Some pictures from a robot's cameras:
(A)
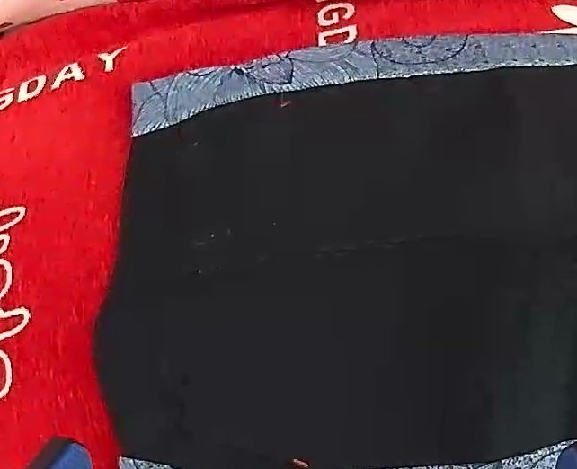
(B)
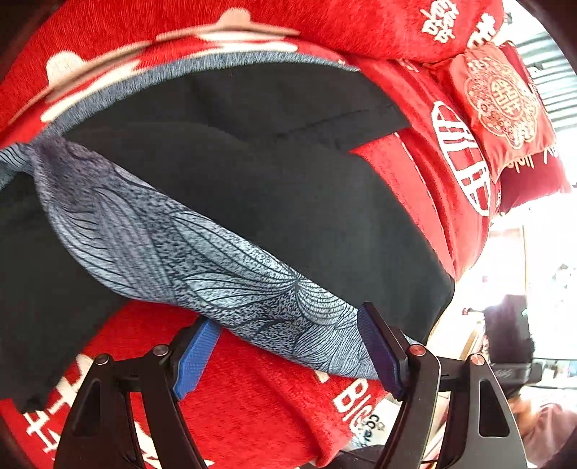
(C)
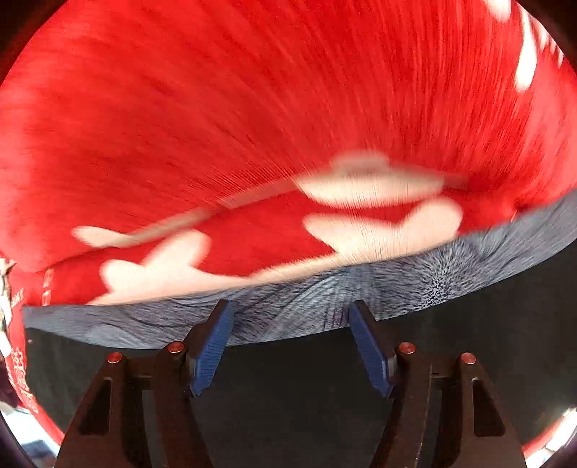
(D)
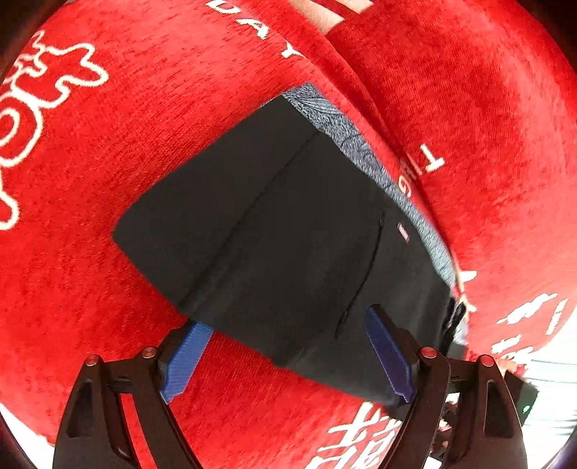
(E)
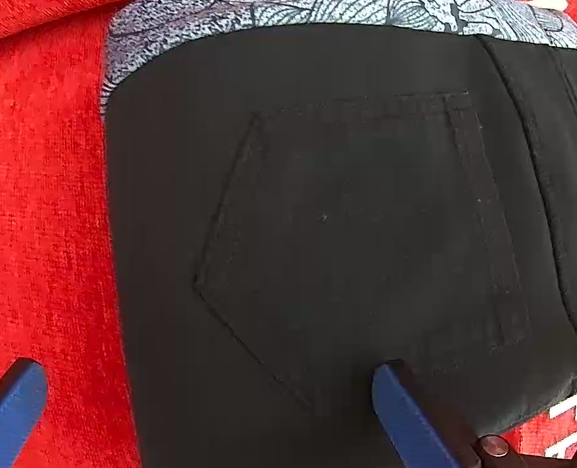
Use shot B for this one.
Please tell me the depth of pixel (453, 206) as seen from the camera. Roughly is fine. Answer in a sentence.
Pixel (453, 206) has a depth from the camera of 28 cm.
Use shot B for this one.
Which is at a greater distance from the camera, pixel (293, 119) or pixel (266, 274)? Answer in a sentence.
Out of pixel (293, 119) and pixel (266, 274), the one further from the camera is pixel (293, 119).
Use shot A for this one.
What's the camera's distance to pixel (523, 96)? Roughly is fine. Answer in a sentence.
The camera's distance to pixel (523, 96) comes out to 39 cm.
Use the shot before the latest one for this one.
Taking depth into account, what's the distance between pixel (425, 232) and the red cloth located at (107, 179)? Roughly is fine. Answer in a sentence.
Between pixel (425, 232) and the red cloth located at (107, 179), the distance is 25 cm.
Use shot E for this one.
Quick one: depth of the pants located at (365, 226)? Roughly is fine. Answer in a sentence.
Relative to the camera, the pants located at (365, 226) sit at a depth of 12 cm.
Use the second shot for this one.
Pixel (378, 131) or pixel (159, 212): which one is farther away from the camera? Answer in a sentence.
Of pixel (378, 131) and pixel (159, 212), the more remote from the camera is pixel (378, 131).
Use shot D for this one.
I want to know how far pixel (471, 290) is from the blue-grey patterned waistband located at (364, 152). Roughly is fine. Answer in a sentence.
The segment joining pixel (471, 290) and the blue-grey patterned waistband located at (364, 152) has a length of 41 cm.
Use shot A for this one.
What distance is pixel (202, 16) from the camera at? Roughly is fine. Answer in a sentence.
From the lens, pixel (202, 16) is about 49 cm away.
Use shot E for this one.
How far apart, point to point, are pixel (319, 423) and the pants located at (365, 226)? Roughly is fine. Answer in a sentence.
The distance of pixel (319, 423) from the pants located at (365, 226) is about 6 cm.
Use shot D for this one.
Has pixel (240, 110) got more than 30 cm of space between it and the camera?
no
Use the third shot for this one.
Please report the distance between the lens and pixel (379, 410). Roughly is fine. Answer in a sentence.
The scene depth at pixel (379, 410) is 10 cm.
